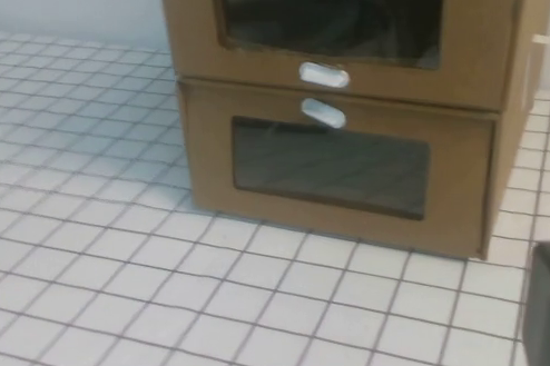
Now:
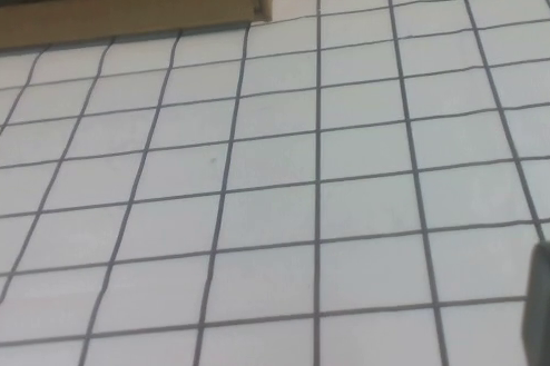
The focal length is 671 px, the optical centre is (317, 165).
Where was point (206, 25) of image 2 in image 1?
[434, 250]
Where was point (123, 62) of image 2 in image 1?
[366, 263]
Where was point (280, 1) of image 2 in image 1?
[496, 243]
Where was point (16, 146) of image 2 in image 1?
[282, 312]
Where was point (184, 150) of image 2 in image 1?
[401, 361]
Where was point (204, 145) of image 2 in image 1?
[417, 361]
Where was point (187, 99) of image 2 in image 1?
[410, 314]
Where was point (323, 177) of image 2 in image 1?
out of view
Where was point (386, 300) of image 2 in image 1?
out of view
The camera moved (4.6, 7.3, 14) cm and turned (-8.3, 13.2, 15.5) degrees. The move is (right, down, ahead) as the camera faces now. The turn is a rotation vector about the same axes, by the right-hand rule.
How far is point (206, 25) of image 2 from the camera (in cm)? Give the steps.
Match in image 1: (434, 250)
Lens distortion: small
Without the rotation = (434, 250) rotated by (8.3, -13.2, -15.5) degrees = (285, 140)
Parallax in y = 140 - 25 = 115 px
Pixels from centre = 140 - 165 = -25 px
Depth = (focal length * move down - pixels from centre * move ahead) / parallax = (671 * 7.3 - (-25) * 14) / 115 = (4898.3 - (-350)) / 115 = 5248.3 / 115 = 45.6 cm
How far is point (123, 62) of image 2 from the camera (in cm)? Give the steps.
Match in image 1: (366, 263)
Lens distortion: small
Without the rotation = (366, 263) rotated by (8.3, -13.2, -15.5) degrees = (224, 171)
Parallax in y = 171 - 62 = 109 px
Pixels from centre = 171 - 165 = 6 px
Depth = (focal length * move down - pixels from centre * move ahead) / parallax = (671 * 7.3 - 6 * 14) / 109 = (4898.3 - 84) / 109 = 4814.3 / 109 = 44.2 cm
